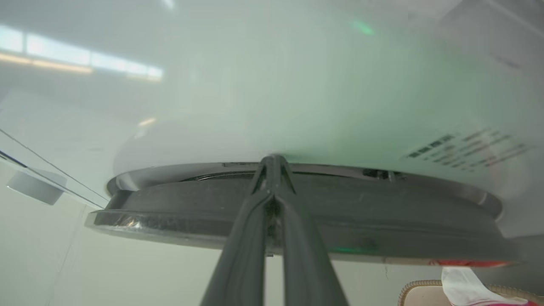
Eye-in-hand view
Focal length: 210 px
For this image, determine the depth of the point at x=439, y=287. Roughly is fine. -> Looks like 0.39 m.
